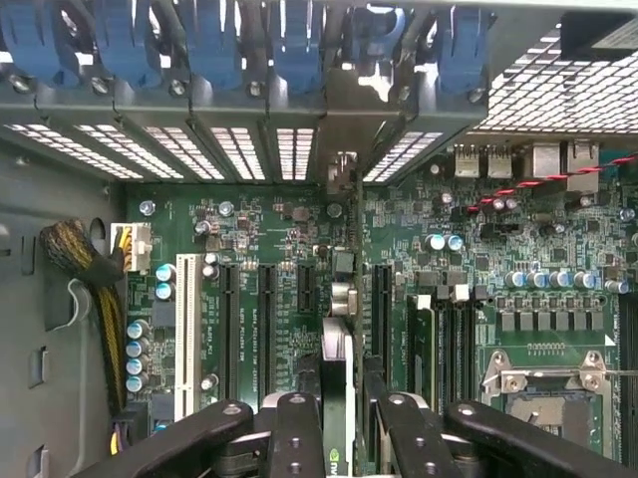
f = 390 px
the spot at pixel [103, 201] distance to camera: 195 millimeters
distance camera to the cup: not in the image
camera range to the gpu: 142 millimeters
